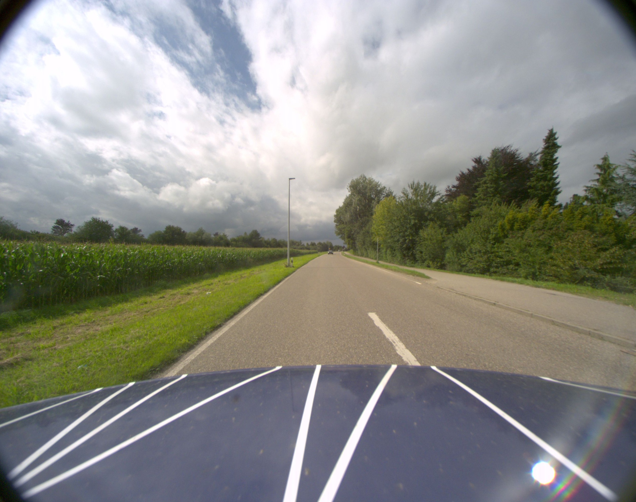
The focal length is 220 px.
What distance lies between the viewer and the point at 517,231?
13822 millimetres

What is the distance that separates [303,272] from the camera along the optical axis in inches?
670

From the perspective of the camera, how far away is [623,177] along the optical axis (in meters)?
14.8

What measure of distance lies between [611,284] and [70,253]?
21.4m

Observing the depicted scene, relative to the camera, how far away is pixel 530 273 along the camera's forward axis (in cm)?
1194

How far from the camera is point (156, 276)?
11.3 m

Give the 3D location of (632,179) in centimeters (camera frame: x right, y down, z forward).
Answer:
(2046, -487, 1459)

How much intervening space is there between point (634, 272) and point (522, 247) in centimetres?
449

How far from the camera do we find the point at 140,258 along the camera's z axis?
1026 centimetres

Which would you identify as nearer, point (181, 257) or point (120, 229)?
point (181, 257)

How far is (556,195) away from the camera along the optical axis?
20816 millimetres

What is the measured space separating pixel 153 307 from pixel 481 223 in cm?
2174

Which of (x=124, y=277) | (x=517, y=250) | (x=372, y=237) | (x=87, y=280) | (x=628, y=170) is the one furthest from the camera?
(x=372, y=237)

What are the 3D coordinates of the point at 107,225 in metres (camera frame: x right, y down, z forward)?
(-66.28, -8.80, 69.80)

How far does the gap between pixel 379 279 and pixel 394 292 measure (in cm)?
385

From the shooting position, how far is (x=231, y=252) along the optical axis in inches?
808

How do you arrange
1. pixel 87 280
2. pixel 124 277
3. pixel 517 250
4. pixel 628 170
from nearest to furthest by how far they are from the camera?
pixel 87 280 → pixel 124 277 → pixel 517 250 → pixel 628 170

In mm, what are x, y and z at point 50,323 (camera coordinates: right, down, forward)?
(-6910, 1811, 5751)

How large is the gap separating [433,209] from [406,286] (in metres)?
17.6

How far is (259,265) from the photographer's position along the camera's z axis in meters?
25.5

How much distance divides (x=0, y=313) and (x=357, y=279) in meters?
12.2

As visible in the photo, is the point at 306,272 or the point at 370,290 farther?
the point at 306,272

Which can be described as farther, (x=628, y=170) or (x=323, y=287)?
(x=628, y=170)
